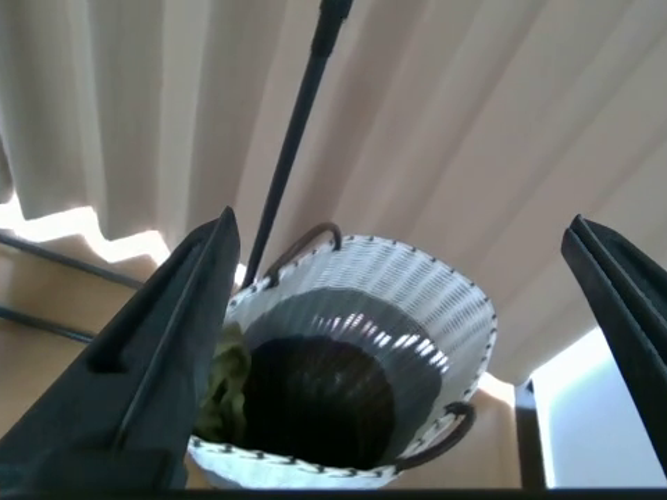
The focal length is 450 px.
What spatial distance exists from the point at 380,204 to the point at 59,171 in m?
0.671

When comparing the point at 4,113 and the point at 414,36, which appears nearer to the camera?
the point at 414,36

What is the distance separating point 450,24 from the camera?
0.674m

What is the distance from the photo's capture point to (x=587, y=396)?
3.082 feet

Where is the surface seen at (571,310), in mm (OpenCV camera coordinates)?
(556, 140, 1010)

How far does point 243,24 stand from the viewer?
0.725 meters

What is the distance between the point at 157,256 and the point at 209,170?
0.273 meters

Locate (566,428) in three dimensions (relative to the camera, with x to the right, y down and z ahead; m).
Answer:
(0.521, 0.399, 0.969)

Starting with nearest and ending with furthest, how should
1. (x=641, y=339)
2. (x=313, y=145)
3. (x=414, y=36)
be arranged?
(x=641, y=339) < (x=414, y=36) < (x=313, y=145)

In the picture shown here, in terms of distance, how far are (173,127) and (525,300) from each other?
84.7cm

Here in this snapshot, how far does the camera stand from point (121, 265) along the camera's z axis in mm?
1052

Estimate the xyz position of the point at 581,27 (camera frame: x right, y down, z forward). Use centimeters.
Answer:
(37.6, -33.8, 65.4)

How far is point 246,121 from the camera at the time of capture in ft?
2.815

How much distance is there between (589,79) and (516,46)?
5.57 inches

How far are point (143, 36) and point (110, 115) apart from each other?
7.57 inches

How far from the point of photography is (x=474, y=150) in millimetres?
837

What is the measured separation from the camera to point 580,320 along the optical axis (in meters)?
1.022

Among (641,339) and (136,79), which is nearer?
(641,339)

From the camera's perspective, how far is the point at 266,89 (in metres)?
0.802

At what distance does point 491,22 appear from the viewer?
666 mm

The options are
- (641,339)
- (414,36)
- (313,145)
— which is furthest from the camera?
(313,145)

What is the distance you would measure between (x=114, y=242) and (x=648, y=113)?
3.640ft
